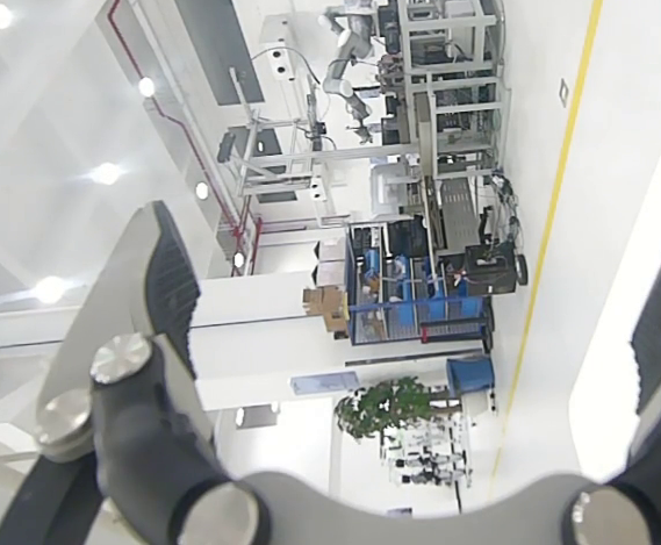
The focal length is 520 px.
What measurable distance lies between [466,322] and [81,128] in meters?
4.683

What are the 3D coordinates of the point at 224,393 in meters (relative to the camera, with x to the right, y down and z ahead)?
(-1.110, 1.274, 6.681)

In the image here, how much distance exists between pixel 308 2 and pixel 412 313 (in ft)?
13.209

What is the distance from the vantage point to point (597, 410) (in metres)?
0.688

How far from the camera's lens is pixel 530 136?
329.5cm

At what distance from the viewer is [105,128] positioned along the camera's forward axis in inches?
248.77

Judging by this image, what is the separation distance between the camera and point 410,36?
380.0cm

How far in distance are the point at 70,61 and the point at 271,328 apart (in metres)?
3.611

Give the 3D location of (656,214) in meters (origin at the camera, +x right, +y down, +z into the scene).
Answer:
(0.298, -0.051, 0.425)

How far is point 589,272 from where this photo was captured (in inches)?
100.34

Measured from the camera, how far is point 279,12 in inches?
246.99

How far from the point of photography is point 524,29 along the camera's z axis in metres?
3.013

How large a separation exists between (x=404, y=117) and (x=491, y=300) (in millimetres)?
2266

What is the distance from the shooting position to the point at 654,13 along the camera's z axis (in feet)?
4.934

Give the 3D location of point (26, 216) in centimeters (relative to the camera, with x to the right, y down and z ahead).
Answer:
(-289.6, -64.9, 569.7)

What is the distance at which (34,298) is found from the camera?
6.169 meters
